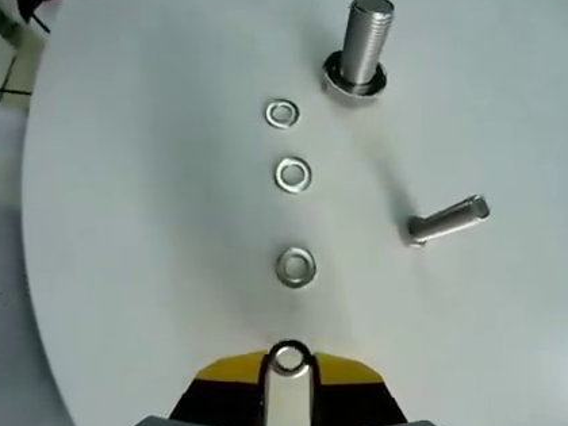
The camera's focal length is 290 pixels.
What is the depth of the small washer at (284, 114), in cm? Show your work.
Physical size: about 1.9 cm
Edge pixels: (265, 114), (299, 114)
Apparent size = 299 - 265 = 34 px
Depth = focal length * physical size / apparent size = 290 * 1.9 / 34 = 16.2 cm
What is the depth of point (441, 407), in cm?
12.4
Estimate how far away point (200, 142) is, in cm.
15.3
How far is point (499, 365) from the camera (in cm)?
12.4
